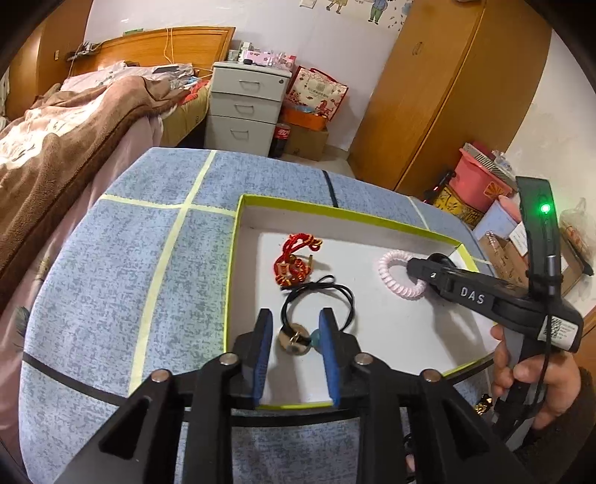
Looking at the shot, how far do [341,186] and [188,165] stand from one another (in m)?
0.20

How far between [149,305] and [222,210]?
11.0cm

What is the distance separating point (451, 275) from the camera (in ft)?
0.42

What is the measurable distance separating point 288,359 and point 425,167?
109.6 cm

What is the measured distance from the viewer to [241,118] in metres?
1.03

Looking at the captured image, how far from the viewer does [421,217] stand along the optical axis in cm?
31.1

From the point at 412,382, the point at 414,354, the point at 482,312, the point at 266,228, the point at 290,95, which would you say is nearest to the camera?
the point at 412,382

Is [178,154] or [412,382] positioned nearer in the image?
[412,382]

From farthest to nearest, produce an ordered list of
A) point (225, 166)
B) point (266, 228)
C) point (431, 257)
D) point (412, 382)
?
1. point (225, 166)
2. point (431, 257)
3. point (266, 228)
4. point (412, 382)

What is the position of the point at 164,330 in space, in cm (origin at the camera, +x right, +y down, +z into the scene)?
(-8.0, 4.5, 11.9)

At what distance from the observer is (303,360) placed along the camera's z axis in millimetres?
133

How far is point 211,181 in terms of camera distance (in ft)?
0.74

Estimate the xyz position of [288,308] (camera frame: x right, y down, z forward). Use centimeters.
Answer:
(-0.4, 3.6, 15.6)

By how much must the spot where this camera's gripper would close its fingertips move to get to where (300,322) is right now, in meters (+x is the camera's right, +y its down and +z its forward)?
(0.004, 0.010, 0.020)

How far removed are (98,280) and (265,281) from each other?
0.13m

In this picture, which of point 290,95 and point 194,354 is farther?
point 290,95

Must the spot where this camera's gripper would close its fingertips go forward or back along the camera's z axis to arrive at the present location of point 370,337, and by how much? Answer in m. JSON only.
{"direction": "forward", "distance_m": 0.027}

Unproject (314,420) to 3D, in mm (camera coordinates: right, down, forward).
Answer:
(12, 96, 109)

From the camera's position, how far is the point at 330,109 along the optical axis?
125.8 centimetres

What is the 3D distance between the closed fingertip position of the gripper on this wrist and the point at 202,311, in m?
0.06

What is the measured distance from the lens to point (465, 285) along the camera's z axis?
0.12 metres

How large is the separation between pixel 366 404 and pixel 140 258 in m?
0.17

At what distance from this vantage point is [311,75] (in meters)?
1.09

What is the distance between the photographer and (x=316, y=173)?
0.30 meters

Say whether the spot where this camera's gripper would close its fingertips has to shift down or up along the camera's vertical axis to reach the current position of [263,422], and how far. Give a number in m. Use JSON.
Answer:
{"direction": "down", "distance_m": 0.057}

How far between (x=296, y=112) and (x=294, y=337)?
56.69 inches

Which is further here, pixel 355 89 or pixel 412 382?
pixel 355 89
